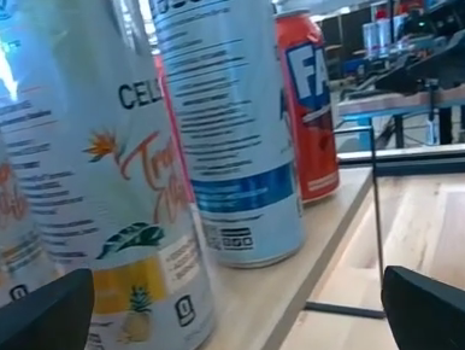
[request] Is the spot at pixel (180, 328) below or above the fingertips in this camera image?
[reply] Below
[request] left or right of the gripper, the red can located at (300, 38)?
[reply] Right
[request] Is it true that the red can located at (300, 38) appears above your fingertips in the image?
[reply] Yes
